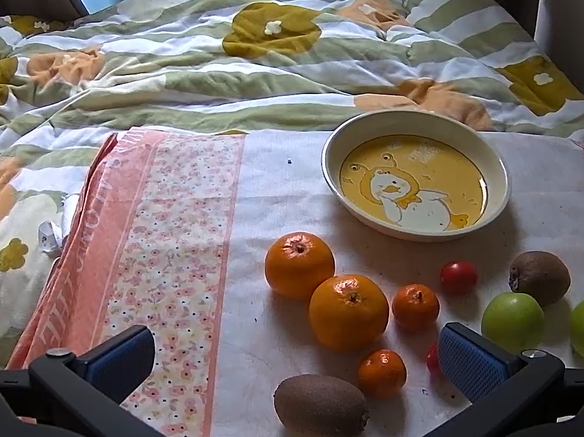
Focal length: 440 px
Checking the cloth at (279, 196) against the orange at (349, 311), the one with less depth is the orange.
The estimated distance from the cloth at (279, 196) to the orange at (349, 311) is 18 cm.
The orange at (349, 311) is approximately 6 cm in width.
